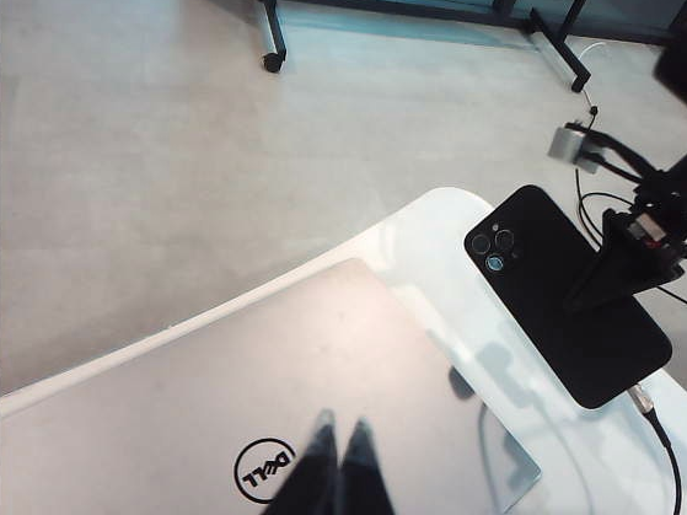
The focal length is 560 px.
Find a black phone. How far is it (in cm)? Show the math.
Position in the image: (526, 247)
Edge pixels: (492, 212), (634, 384)
Size in pixels = √((634 - 492)² + (384 - 212)²) = 223 px
Physical size ≈ 16.8 cm
Distance = focal length × physical size / size in pixels = 560 × 16.8 / 223 = 42.2 cm
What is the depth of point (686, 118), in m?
2.41
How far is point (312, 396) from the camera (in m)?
0.40
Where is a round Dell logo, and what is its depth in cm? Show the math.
Position in the image: (264, 462)
Edge pixels: (240, 454), (283, 480)
Size in pixels = √((283 - 240)² + (480 - 454)²) = 50 px
Physical size ≈ 3.2 cm
Distance = focal length × physical size / size in pixels = 560 × 3.2 / 50 = 35.8 cm
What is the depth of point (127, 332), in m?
1.12
